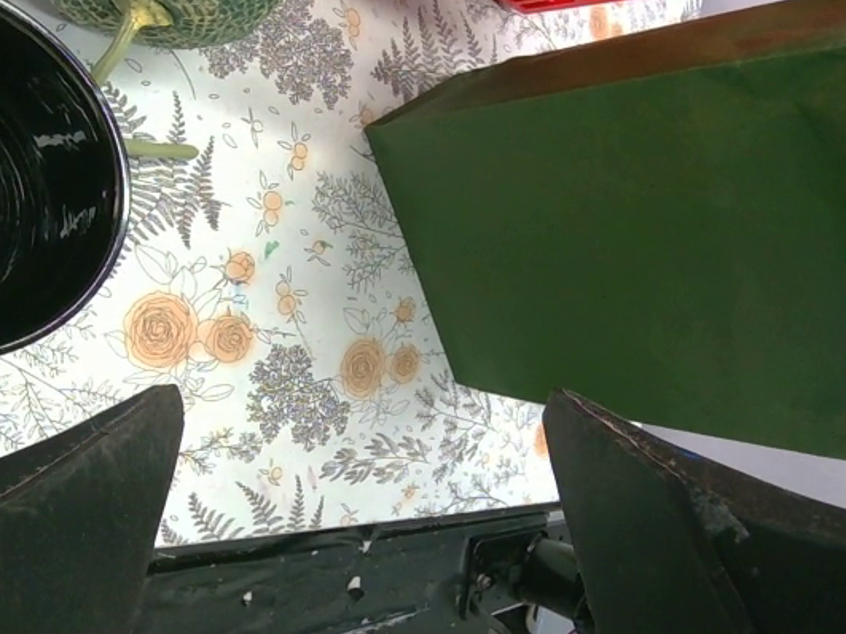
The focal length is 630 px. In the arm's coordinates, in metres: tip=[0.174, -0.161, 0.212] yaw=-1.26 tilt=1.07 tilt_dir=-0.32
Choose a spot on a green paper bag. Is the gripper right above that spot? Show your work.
Green paper bag: pixel (642, 220)
Going straight down, the gripper lands at: (55, 342)
Gap right in the picture ≈ 0.207 m
Gap up in the picture ≈ 0.058 m
Picture right, in the arm's axes = (cos(yaw), sin(yaw)) = (cos(-1.26), sin(-1.26)) = (0.306, -0.952)
Picture up, in the arm's axes = (-sin(yaw), cos(yaw)) = (0.952, 0.306)
Move = gap right * picture right + gap up * picture up = 0.207 * (0.306, -0.952) + 0.058 * (0.952, 0.306) = (0.119, -0.179) m
New position = tip + move = (0.174, -0.161) + (0.119, -0.179) = (0.293, -0.340) m
Length of the move = sqrt(0.119^2 + (-0.179)^2) = 0.215 m
Lined up (within 0.02 m)? 0.215 >= 0.02, so no
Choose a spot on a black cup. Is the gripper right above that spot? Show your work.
Black cup: pixel (2, 160)
Going straight down, the gripper lands at: (55, 342)
Gap right in the picture ≈ -0.036 m
Gap up in the picture ≈ 0.069 m
Picture right, in the arm's axes = (cos(yaw), sin(yaw)) = (cos(-1.26), sin(-1.26)) = (0.306, -0.952)
Picture up, in the arm's axes = (-sin(yaw), cos(yaw)) = (0.952, 0.306)
Move = gap right * picture right + gap up * picture up = -0.036 * (0.306, -0.952) + 0.069 * (0.952, 0.306) = (0.055, 0.055) m
New position = tip + move = (0.174, -0.161) + (0.055, 0.055) = (0.229, -0.106) m
Length of the move = sqrt(0.055^2 + 0.055^2) = 0.078 m
Lined up (within 0.02 m)? 0.078 >= 0.02, so no
